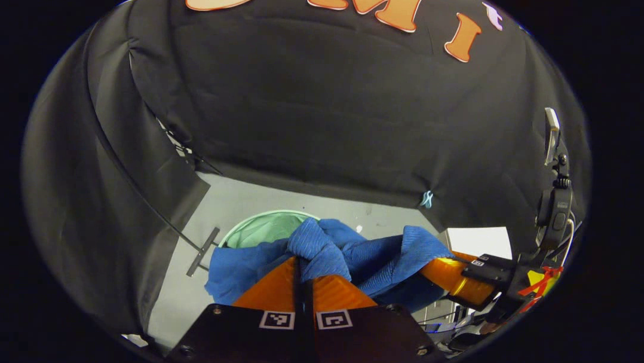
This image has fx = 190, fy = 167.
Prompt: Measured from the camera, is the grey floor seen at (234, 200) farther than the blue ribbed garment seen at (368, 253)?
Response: Yes

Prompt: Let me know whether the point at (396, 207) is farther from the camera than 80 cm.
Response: Yes

